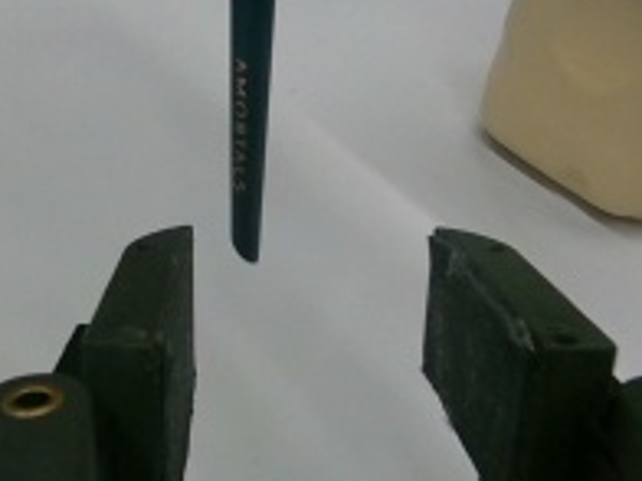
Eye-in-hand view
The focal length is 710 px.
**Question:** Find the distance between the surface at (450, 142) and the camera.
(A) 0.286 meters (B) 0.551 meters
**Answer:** (A) 0.286 meters

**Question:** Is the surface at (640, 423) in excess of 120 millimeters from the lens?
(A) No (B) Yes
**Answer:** (A) No

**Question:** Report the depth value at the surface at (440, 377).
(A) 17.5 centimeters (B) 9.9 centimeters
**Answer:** (B) 9.9 centimeters

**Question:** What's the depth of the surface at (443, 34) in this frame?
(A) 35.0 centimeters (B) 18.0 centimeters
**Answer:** (A) 35.0 centimeters

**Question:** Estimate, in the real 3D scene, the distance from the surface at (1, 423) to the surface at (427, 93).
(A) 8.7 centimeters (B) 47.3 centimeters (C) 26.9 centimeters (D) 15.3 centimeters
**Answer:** (C) 26.9 centimeters

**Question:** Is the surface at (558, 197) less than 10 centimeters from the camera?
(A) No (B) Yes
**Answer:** (A) No

